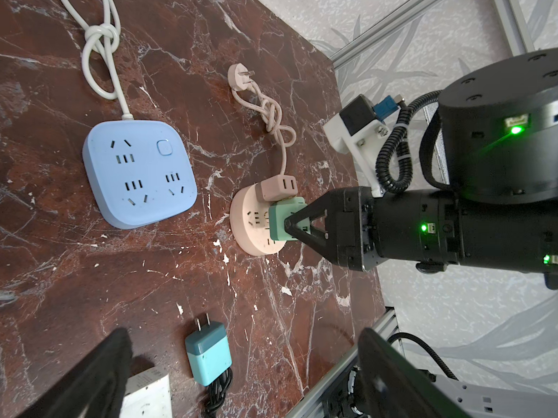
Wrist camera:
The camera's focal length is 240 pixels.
In image pixel coordinates, with x growing rightward, does the blue square power strip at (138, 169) have a smaller x value than the green plug?
Answer:
Yes
After a 90-degree counterclockwise rotation of the image, is the blue square power strip positioned above or below the round beige socket?
Answer:
Below
Is the gripper's right side, from the camera's view, the side facing the green plug?
Answer:
Yes
